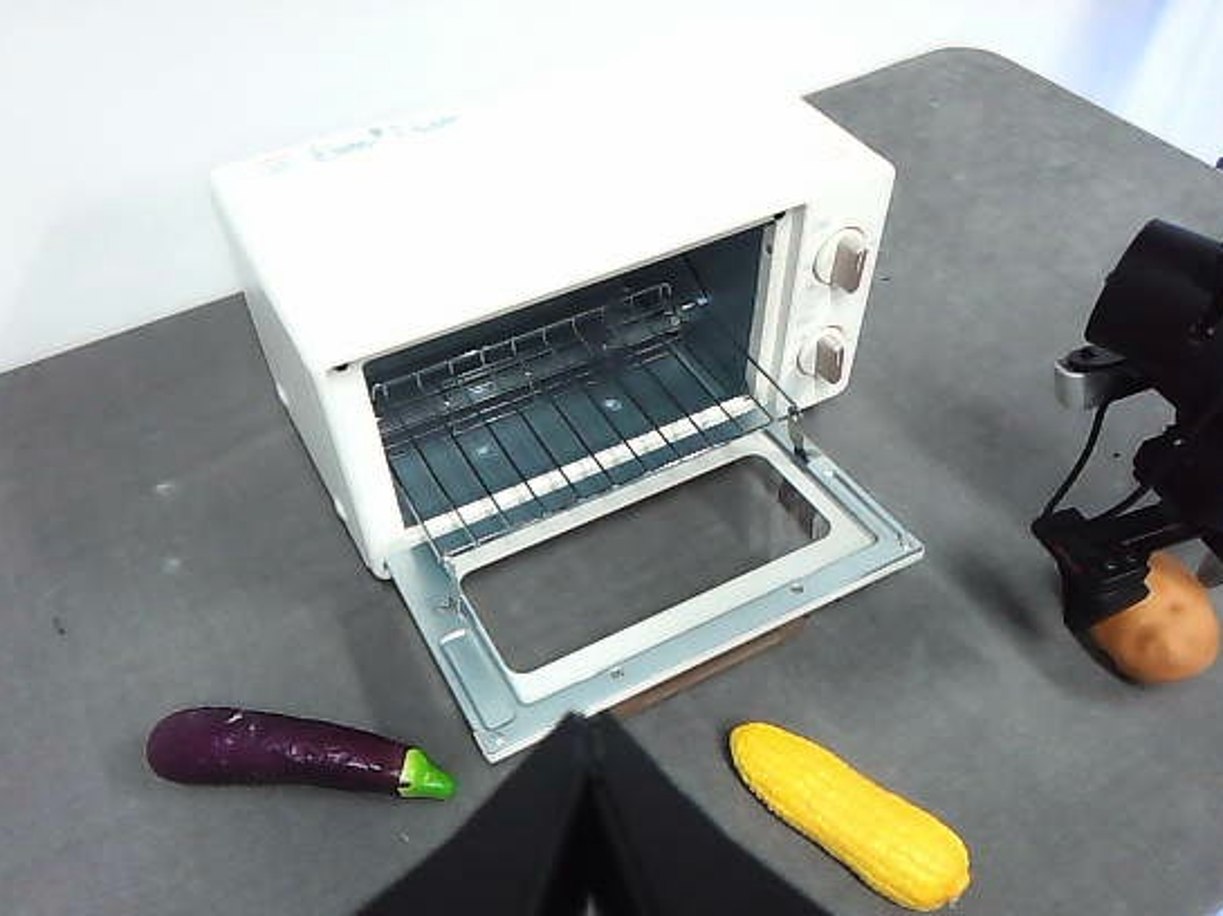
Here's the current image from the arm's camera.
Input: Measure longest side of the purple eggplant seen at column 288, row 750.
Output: Maybe 16 centimeters.
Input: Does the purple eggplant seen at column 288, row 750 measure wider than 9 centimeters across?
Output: No.
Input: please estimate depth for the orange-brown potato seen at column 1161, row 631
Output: I'd estimate 57 centimeters.
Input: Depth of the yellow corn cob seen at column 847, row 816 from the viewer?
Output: That's 52 centimeters.
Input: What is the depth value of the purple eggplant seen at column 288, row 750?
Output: Looks like 55 centimeters.
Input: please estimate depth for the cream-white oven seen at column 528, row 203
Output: Around 58 centimeters.
